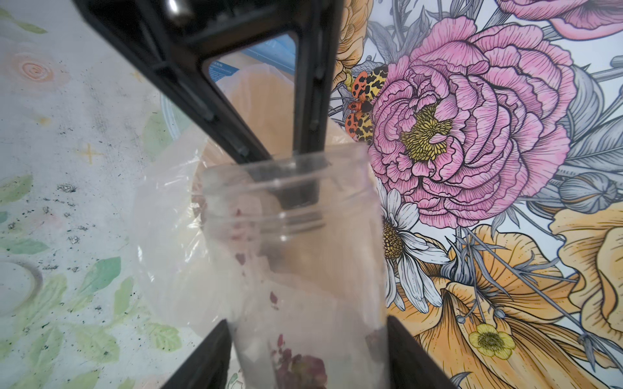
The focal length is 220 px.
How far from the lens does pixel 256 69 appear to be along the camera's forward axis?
8.75 inches

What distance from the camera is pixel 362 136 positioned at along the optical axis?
1.726ft

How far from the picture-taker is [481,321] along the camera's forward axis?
406 millimetres

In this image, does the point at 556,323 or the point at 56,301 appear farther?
the point at 556,323

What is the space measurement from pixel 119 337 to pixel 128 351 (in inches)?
0.79

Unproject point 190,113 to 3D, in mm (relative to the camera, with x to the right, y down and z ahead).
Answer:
(-40, -29, 75)

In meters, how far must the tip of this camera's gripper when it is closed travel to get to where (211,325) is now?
0.082

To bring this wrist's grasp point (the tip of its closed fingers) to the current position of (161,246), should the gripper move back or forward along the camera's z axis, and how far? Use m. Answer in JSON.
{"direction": "forward", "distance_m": 0.044}

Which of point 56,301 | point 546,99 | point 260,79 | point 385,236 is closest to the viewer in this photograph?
point 260,79

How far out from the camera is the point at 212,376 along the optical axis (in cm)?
7.5

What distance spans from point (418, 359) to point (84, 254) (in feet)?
1.297

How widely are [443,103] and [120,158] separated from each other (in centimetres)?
56.5

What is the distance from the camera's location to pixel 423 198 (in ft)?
1.469

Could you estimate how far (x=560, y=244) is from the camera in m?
0.324

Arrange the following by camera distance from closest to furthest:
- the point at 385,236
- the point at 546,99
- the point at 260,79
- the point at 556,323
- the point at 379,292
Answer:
1. the point at 379,292
2. the point at 260,79
3. the point at 546,99
4. the point at 556,323
5. the point at 385,236

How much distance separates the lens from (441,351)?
462 mm

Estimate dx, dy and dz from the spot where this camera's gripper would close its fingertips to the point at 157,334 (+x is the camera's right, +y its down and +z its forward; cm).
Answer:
(-20.8, 12.1, 20.9)

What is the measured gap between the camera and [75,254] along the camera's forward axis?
282mm

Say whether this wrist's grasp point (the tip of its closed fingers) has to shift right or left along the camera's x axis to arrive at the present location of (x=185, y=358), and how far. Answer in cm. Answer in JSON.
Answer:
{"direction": "left", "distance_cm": 17.5}

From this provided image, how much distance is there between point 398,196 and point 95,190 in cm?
54.0

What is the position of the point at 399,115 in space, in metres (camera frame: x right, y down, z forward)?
(0.197, -0.171, 0.458)

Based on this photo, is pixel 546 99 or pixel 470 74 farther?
pixel 470 74

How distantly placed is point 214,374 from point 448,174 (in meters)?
0.463

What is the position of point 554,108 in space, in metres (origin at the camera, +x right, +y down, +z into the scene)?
(0.354, -0.126, 0.310)

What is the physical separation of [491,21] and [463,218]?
0.300 m

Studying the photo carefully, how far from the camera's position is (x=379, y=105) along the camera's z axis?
48.5 centimetres

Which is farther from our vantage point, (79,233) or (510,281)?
(510,281)
